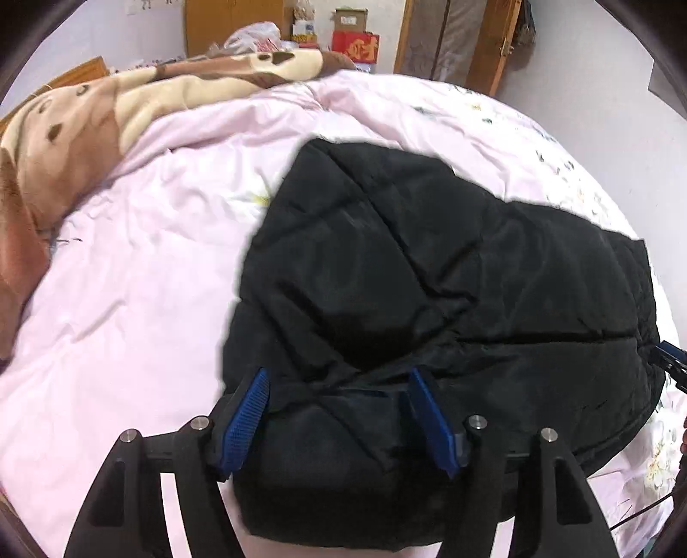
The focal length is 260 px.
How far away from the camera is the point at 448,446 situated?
64mm

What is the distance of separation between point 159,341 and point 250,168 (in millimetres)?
264

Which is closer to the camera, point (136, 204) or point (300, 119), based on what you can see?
point (136, 204)

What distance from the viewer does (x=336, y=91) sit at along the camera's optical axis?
470mm

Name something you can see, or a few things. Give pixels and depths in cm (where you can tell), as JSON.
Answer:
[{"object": "pink bed sheet", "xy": [128, 279], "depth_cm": 22.9}, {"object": "black quilted jacket", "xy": [429, 300]}]

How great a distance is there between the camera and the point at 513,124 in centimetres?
60.3

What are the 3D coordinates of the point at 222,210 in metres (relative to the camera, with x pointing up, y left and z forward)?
(0.105, 0.138, 0.274)

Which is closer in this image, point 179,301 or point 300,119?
point 179,301

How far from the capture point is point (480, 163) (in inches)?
14.81

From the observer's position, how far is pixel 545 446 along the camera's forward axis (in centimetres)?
5.3

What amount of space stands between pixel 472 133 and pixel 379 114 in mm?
222

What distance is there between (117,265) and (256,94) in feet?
1.769

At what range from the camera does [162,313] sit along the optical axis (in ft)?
0.691

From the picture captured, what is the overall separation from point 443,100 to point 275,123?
61.1cm

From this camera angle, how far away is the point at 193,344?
19.8 cm

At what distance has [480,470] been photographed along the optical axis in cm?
5.2

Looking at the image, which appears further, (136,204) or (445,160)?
(445,160)

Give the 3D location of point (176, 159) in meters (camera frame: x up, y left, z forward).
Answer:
(0.232, 0.272, 0.330)
